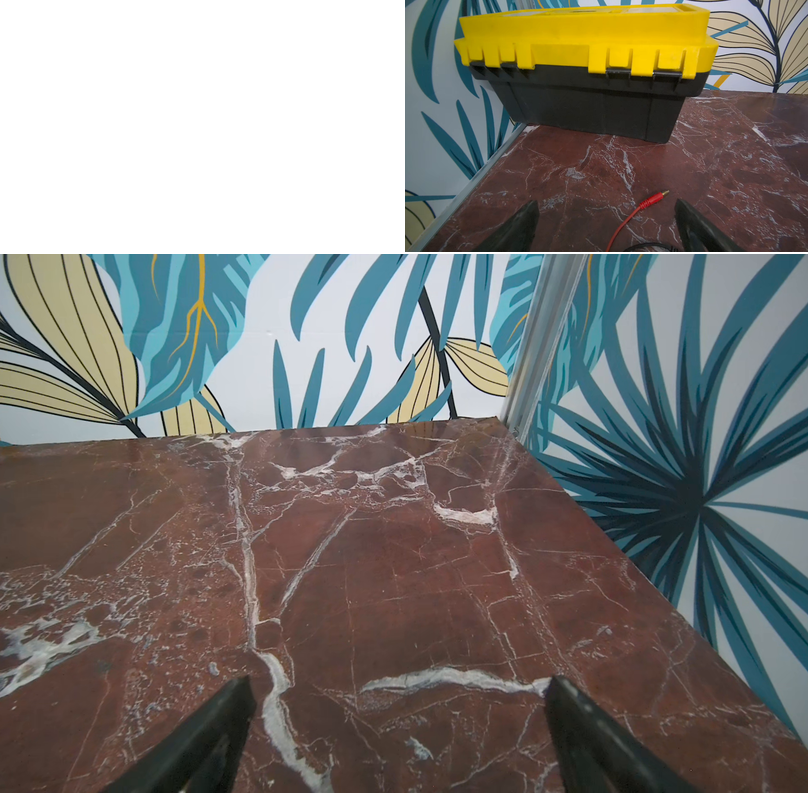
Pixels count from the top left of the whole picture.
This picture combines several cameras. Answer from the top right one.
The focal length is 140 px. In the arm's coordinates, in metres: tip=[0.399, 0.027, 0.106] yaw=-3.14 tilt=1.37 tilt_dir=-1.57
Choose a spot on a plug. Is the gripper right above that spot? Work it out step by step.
Plug: at (653, 198)
Going straight down, the gripper lands at: (606, 247)
Gap right in the picture ≈ 0.060 m
Gap up in the picture ≈ 0.044 m
Picture right, in the arm's axes = (cos(yaw), sin(yaw)) = (cos(-3.14), sin(-3.14)) = (-1.000, -0.002)
Picture up, in the arm's axes = (-sin(yaw), cos(yaw)) = (0.002, -1.000)
Move = gap right × picture right + gap up × picture up = 0.060 × (-1.000, -0.002) + 0.044 × (0.002, -1.000) = (-0.060, -0.044) m
Goal = tip + move = (0.399, 0.027) + (-0.060, -0.044) = (0.339, -0.017) m
Length of the move = √((-0.060)² + (-0.044)²) = 0.074 m
Lined up (within 0.02 m)? 0.074 ≥ 0.02, so no
